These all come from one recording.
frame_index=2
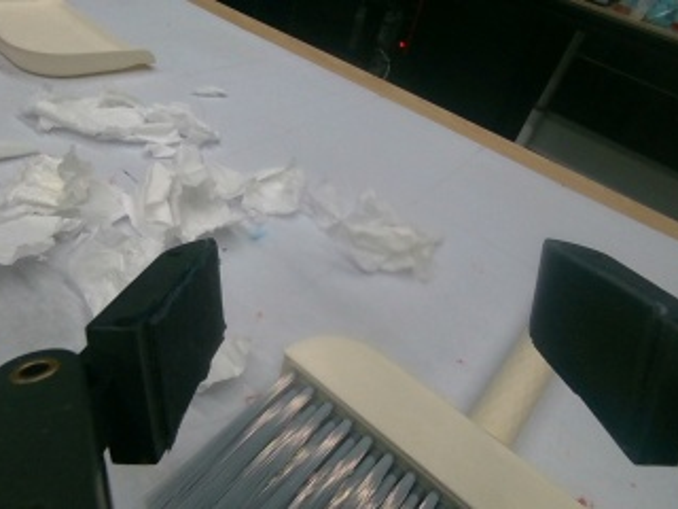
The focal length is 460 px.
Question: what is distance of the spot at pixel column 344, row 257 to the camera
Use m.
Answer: Maybe 0.270 metres.

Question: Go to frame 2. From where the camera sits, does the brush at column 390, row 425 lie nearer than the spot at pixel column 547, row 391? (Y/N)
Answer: Y

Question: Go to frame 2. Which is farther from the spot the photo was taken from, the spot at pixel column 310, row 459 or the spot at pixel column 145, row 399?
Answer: The spot at pixel column 310, row 459 is farther.

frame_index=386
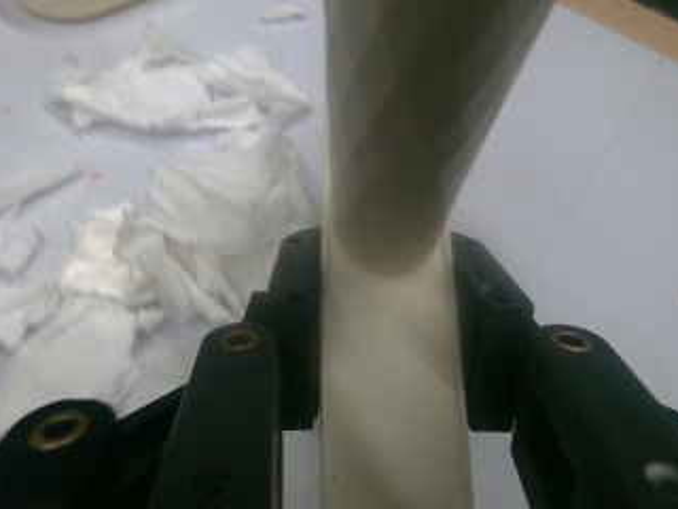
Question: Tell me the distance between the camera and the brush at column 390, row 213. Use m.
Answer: Estimated at 0.086 metres.

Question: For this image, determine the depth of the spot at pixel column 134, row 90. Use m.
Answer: Roughly 0.234 metres.

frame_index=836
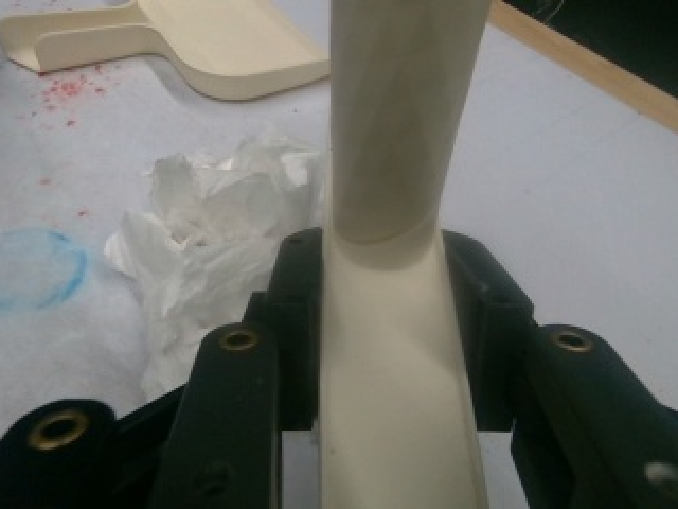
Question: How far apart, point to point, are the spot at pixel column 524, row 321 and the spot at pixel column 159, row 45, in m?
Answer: Roughly 0.291 metres in a straight line.

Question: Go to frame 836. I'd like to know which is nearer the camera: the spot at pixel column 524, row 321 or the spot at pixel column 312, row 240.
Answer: The spot at pixel column 524, row 321 is nearer the lens.

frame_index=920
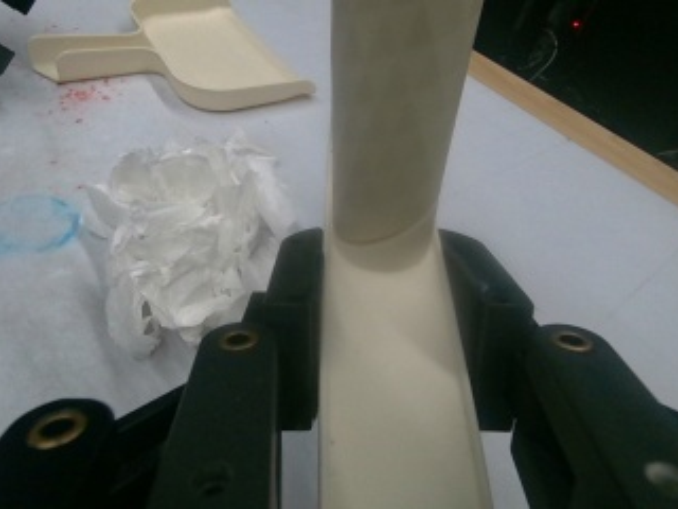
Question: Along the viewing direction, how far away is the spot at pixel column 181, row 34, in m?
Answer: Its depth is about 0.407 metres.

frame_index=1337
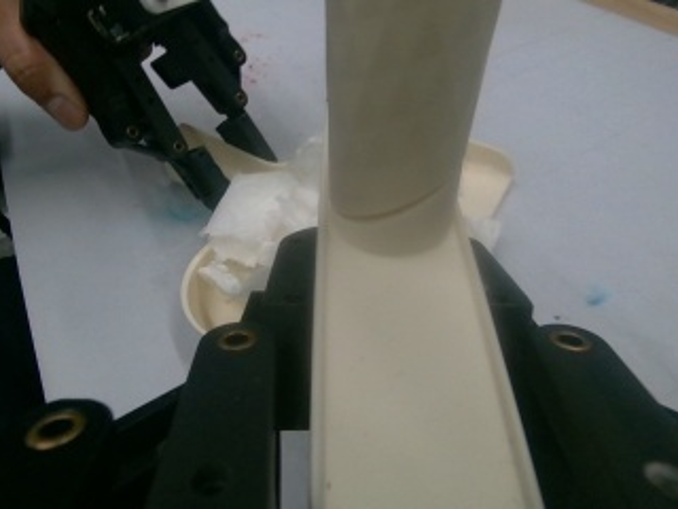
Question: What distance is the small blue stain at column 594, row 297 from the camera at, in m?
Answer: Estimated at 0.210 metres.

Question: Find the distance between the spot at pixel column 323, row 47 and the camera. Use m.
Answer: Roughly 0.384 metres.

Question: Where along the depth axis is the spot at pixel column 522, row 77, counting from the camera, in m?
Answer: It's roughly 0.340 metres from the lens.

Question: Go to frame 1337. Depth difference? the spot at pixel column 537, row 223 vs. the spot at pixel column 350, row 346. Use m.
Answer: 0.166 metres more distance.

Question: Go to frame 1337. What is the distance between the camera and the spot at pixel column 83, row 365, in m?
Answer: Depth: 0.200 metres.

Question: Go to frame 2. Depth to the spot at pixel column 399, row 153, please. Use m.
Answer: Somewhere near 0.390 metres.

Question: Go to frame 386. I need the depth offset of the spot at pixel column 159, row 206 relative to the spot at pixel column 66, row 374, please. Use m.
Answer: It's 0.040 metres deeper.

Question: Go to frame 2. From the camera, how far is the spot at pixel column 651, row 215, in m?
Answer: I'd estimate 0.446 metres.

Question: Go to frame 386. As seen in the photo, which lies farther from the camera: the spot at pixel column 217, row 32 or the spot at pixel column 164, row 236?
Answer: The spot at pixel column 217, row 32 is further away.

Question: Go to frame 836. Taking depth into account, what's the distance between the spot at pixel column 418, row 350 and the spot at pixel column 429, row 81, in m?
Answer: 0.045 metres

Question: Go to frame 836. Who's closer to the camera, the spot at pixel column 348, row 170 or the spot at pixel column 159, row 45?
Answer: Closer: the spot at pixel column 348, row 170

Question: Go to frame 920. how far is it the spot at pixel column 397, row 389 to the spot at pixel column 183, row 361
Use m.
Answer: I get 0.152 metres.

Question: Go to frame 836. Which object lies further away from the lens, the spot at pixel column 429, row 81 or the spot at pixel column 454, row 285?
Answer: It's the spot at pixel column 454, row 285.

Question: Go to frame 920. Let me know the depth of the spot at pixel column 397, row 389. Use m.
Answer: Looks like 0.074 metres.

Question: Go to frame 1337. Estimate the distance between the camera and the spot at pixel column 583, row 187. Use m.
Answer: About 0.259 metres from the camera.

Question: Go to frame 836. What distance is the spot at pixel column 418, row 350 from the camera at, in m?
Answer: 0.081 metres or so.

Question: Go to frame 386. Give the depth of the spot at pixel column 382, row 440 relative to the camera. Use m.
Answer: About 0.076 metres from the camera.

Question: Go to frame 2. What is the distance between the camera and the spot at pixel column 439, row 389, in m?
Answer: It's 0.215 metres away.

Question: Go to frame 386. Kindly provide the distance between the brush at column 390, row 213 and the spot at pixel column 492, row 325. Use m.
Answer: My estimate is 0.027 metres.

